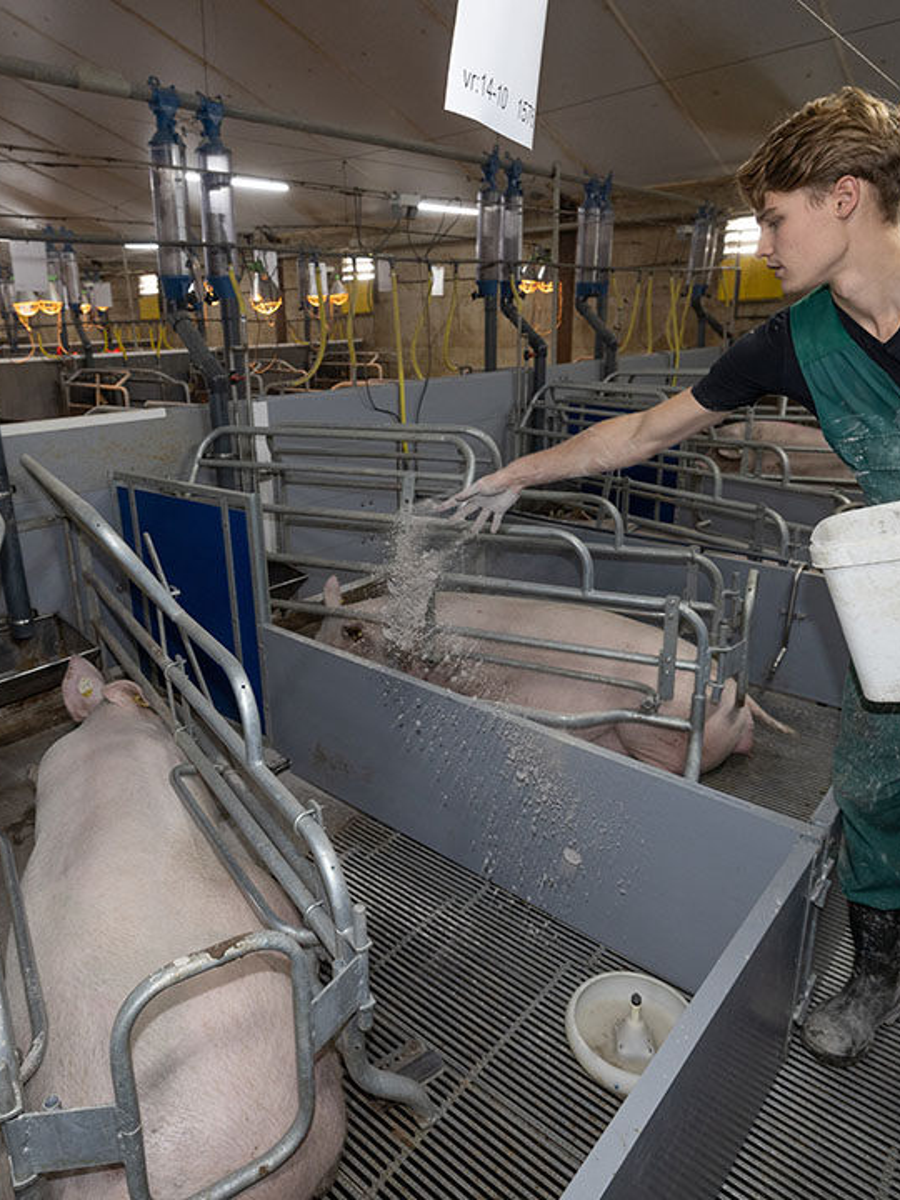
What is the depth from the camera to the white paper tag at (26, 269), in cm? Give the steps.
Opposite edges: (22, 240), (29, 299)
Real size across the view ≈ 36.5 cm
Apparent size = sqrt((29 - 22)^2 + (299 - 240)^2) = 59 px
Focal length ≈ 820 px
Depth = focal length * real size / apparent size = 820 * 36.5 / 59 = 507.3 cm
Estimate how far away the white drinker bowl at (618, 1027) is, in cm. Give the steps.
Opposite edges: (660, 980), (592, 1080)
Real size across the view ≈ 29.3 cm
Apparent size = sqrt((660 - 592)^2 + (1080 - 980)^2) = 121 px
Depth = focal length * real size / apparent size = 820 * 29.3 / 121 = 198.6 cm
